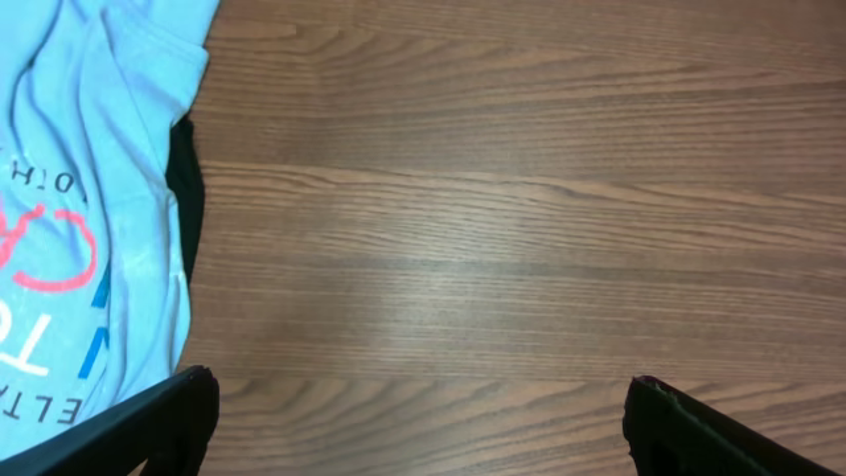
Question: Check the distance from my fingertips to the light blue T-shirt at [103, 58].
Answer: 348 millimetres.

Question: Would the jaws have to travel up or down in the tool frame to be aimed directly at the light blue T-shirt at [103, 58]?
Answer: Up.

